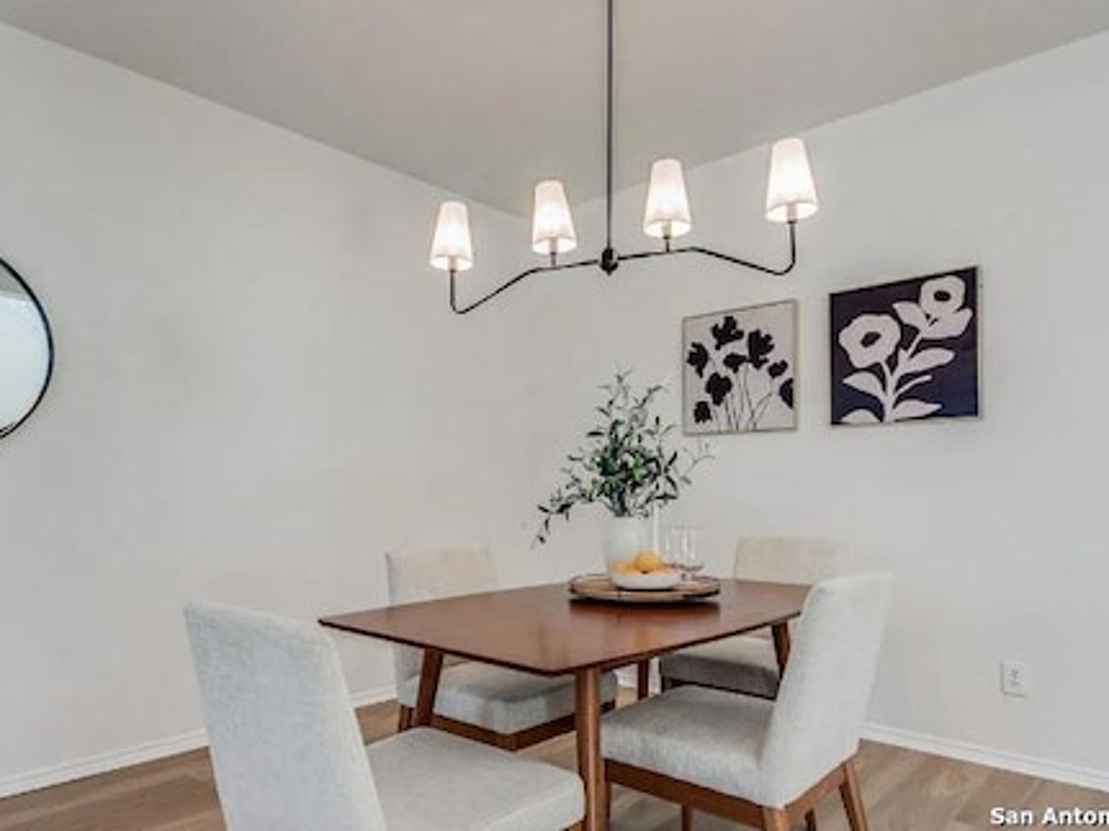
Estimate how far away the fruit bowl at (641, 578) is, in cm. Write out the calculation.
Endpoints: (610, 581), (682, 578)
Real span ≈ 19.7 cm
Span in the image = √((682 - 610)² + (581 - 578)²) = 72 px
Focal length ≈ 820 px
Depth = focal length · real span / span in the image = 820 · 19.7 / 72 = 224.4 cm
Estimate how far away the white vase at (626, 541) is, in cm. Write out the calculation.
Endpoints: (611, 516), (611, 571)
Real span ≈ 15.7 cm
Span in the image = 571 - 516 = 55 px
Depth = focal length · real span / span in the image = 820 · 15.7 / 55 = 234.1 cm
